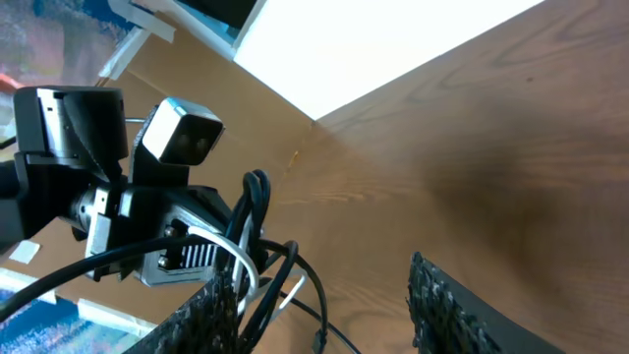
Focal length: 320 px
**Which is at less depth: the spot at (329, 45) or the spot at (233, 55)? Reply in plain English.**
Measured from the camera, the closer of the spot at (329, 45) and the spot at (233, 55) is the spot at (329, 45).

**Quick one: depth of the spot at (212, 39)? Reply in plain English.**
The spot at (212, 39) has a depth from the camera of 40 inches.

**Depth of the spot at (301, 184) from the viewer? Reply in plain English.**
The z-distance from the camera to the spot at (301, 184) is 36 inches.

**farther from camera: the spot at (58, 163) or the spot at (283, 220)? Reply in plain English.**
Of the spot at (58, 163) and the spot at (283, 220), the one with the larger depth is the spot at (283, 220).

**What's the depth to the spot at (290, 137)? Reply in plain English.**
Along the camera's viewing axis, the spot at (290, 137) is 43 inches out.

**Estimate how far the spot at (301, 184) lies from the spot at (283, 220) in the physical scene. Reply in plain English.**
Taking depth into account, the spot at (283, 220) and the spot at (301, 184) are 5 inches apart.

